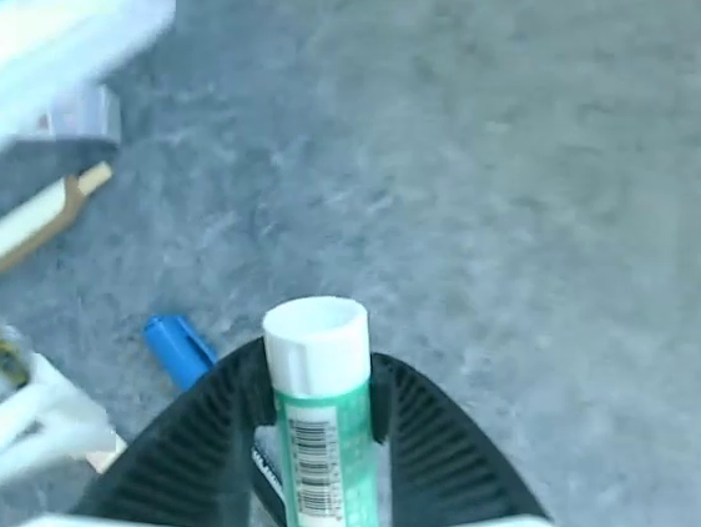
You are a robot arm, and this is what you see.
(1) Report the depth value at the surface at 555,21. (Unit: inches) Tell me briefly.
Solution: 8.1 inches from the camera.
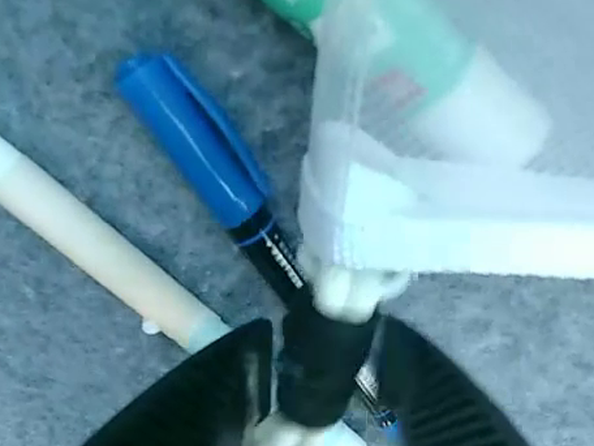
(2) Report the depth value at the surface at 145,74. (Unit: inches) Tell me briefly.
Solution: 4.6 inches from the camera.
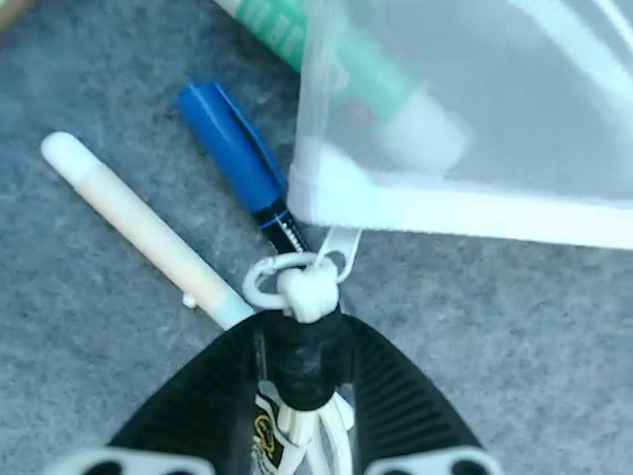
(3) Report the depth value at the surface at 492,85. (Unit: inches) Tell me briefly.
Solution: 5.2 inches from the camera.
